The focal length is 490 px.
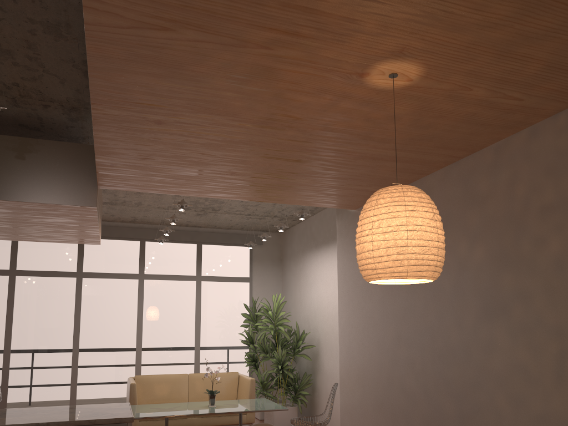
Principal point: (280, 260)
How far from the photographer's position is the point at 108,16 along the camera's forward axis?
1974 mm

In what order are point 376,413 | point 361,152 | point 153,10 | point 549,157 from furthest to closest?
point 376,413 → point 361,152 → point 549,157 → point 153,10

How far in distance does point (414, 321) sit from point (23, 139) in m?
3.71

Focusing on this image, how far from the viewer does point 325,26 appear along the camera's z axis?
2.04 metres

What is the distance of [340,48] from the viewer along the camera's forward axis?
220cm

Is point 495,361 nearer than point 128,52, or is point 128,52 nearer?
point 128,52

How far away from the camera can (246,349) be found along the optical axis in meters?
9.16

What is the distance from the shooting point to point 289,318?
9083 millimetres

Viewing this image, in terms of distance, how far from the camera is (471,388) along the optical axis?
346 centimetres

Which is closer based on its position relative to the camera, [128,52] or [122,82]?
[128,52]

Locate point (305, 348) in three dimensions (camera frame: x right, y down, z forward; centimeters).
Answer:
(40, 138, 770)

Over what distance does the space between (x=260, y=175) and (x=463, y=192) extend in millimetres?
1585

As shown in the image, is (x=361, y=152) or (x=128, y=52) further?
(x=361, y=152)

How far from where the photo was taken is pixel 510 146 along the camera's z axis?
10.5ft

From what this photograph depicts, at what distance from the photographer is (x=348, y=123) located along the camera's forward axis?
9.91 feet

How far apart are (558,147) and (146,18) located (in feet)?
7.75

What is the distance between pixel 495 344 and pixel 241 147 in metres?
2.18

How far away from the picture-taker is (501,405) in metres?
3.19

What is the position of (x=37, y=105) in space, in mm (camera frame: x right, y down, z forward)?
(-2038, -1300, 4108)

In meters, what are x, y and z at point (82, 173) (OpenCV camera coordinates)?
(-1.77, -0.78, 4.38)

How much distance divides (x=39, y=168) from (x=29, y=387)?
16.5 feet

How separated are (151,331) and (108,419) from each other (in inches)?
205

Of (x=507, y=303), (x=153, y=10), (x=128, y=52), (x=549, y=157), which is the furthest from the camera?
(x=507, y=303)
